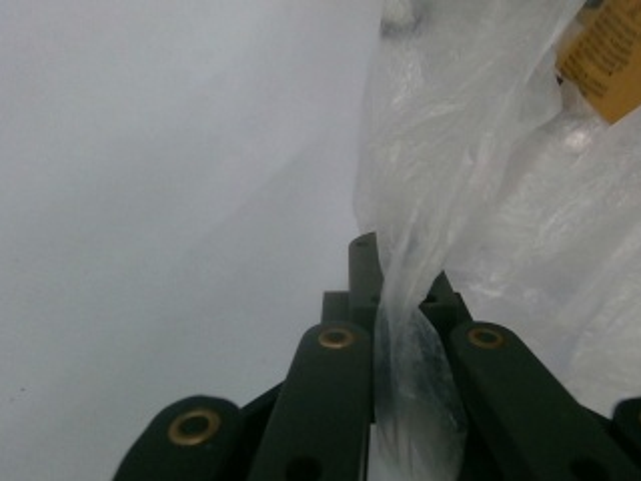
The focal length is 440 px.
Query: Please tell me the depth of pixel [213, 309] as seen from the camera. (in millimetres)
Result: 138 millimetres
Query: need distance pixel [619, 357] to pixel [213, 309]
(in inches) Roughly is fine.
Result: 5 inches
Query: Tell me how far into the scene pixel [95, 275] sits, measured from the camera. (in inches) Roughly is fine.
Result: 6 inches
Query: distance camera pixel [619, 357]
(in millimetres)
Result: 117 millimetres
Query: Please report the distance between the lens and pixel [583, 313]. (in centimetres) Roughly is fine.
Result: 13 centimetres
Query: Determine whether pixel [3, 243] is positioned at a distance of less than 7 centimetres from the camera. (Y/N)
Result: N
